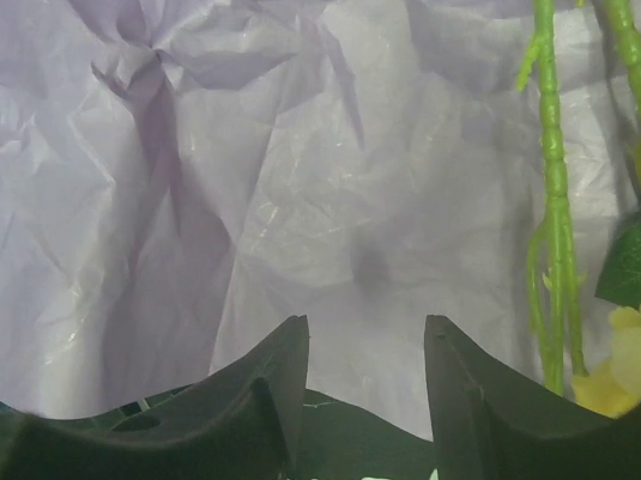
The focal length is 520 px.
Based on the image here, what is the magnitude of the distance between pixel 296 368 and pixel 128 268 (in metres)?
0.08

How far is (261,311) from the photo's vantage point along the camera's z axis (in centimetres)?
20.5

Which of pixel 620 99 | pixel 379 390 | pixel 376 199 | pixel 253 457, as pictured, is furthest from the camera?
pixel 379 390

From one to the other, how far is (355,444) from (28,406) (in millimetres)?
124

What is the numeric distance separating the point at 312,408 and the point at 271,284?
0.199ft

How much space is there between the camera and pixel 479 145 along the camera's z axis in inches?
6.44

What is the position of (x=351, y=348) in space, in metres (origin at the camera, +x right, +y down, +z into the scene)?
(0.013, 0.043, 0.203)

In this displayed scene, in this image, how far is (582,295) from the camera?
171 mm

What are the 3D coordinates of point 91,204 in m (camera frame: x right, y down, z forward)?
(-0.067, -0.010, 0.161)

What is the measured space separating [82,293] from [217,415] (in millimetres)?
104

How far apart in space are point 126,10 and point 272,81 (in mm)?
47

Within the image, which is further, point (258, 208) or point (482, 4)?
point (258, 208)

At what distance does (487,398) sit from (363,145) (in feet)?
0.36

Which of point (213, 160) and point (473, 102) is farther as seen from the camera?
point (213, 160)

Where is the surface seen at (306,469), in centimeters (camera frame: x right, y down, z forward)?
(-0.6, 10.5, 23.4)

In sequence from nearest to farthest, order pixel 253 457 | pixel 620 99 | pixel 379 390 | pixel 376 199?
pixel 253 457
pixel 620 99
pixel 376 199
pixel 379 390

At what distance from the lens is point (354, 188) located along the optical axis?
18.0 centimetres

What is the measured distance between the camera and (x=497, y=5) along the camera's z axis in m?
0.15

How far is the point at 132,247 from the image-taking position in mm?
169

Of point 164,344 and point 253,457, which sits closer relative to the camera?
point 253,457

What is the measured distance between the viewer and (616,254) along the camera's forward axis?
160mm

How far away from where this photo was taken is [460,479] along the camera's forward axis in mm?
83

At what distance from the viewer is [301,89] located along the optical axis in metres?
0.17
